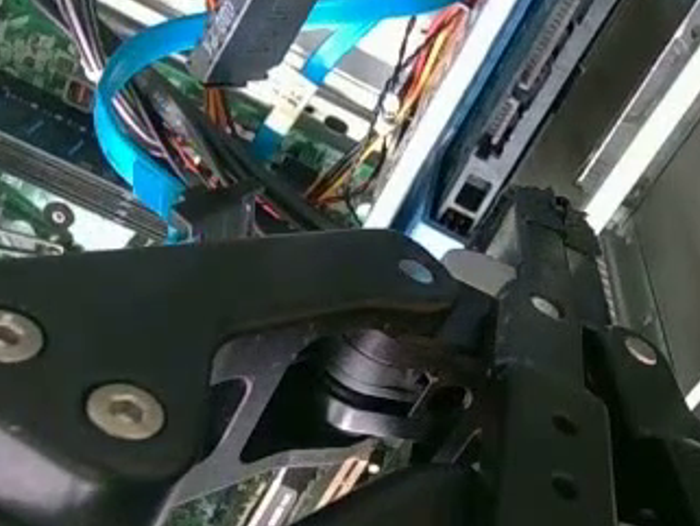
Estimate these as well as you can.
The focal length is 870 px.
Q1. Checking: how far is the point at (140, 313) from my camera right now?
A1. Estimated at 3.4 inches.

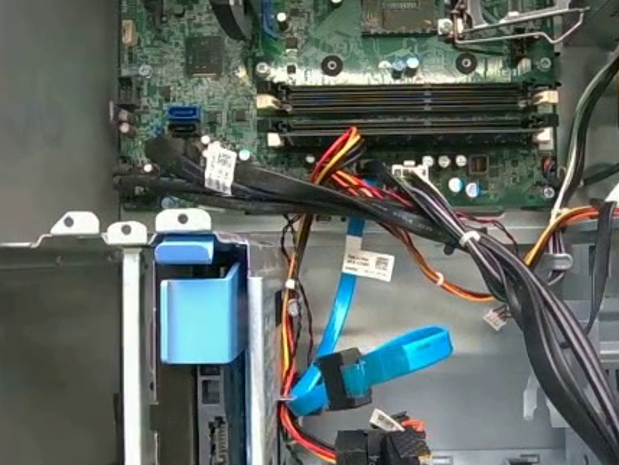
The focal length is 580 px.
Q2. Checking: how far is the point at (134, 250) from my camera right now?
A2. Estimated at 7.3 inches.

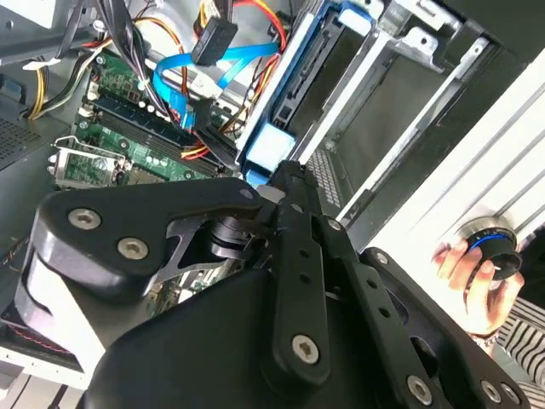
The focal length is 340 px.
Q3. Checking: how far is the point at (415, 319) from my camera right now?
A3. Estimated at 4.0 inches.

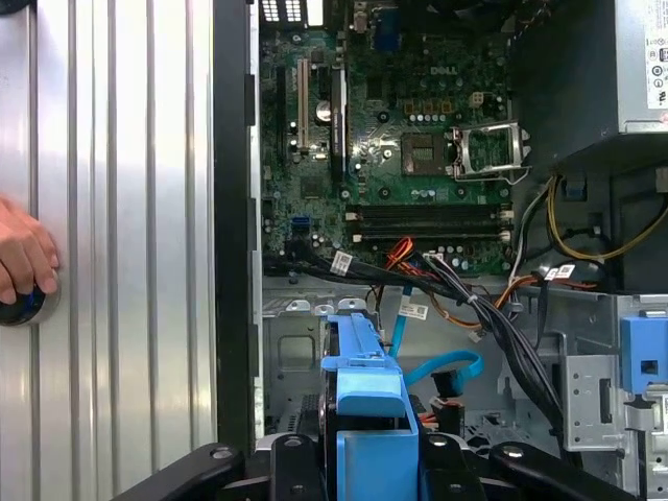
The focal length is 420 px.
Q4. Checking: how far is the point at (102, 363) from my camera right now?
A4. Estimated at 16.4 inches.

